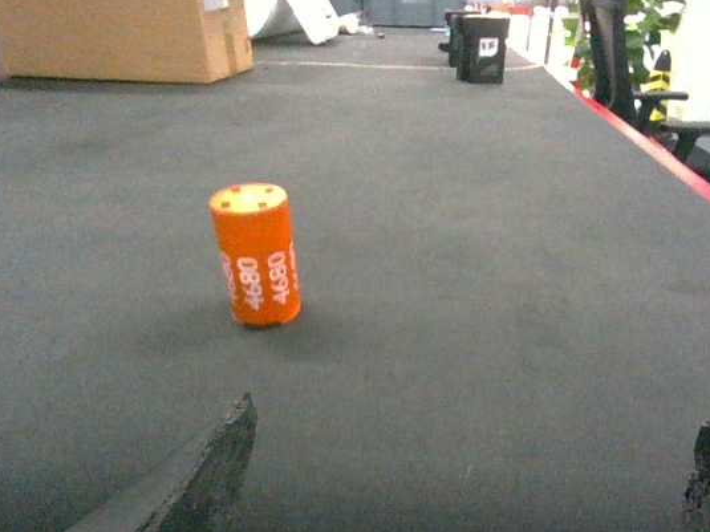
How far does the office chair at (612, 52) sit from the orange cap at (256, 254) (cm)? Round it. 182 centimetres
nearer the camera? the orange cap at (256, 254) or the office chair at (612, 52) the orange cap
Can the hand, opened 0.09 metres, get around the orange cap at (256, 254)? yes
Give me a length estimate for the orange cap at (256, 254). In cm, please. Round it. 9 centimetres
